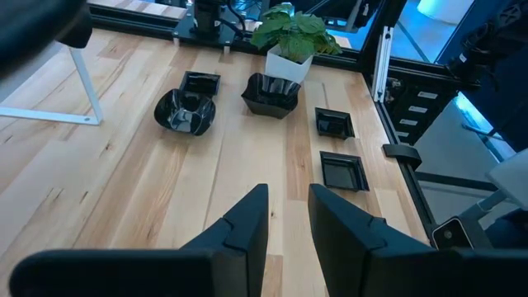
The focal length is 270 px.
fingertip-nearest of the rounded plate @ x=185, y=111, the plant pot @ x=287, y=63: the rounded plate
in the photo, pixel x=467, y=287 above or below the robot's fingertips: below
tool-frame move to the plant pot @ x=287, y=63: 2.6 cm to the right; 4.0 cm up; 38.8 cm forward
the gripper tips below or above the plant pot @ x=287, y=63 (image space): below
